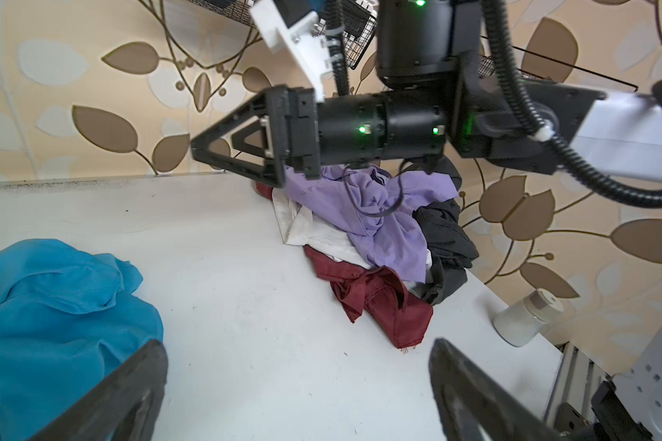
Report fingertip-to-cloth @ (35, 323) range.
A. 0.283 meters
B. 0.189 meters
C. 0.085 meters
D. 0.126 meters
A.
